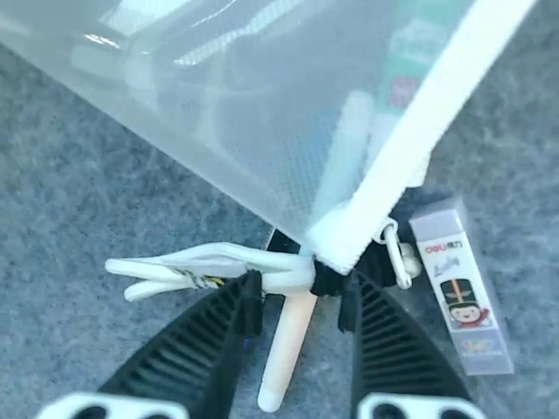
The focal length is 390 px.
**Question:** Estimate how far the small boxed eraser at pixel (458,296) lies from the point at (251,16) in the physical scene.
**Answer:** About 12.1 centimetres.

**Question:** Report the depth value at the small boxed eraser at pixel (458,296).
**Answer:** Depth: 13.1 centimetres.

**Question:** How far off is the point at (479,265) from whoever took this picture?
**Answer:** It's 12.8 centimetres away.

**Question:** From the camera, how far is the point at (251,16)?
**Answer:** Somewhere near 14.2 centimetres.

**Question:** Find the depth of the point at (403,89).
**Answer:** Looks like 13.3 centimetres.

